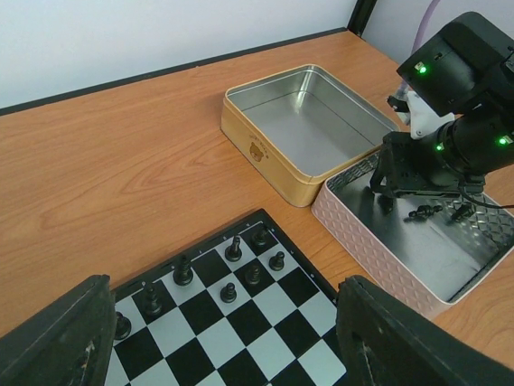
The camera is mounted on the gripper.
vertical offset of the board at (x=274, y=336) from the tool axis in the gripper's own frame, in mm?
down: 197
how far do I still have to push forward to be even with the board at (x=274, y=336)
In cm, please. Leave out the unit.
15.3
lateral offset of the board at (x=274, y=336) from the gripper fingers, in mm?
right: 44
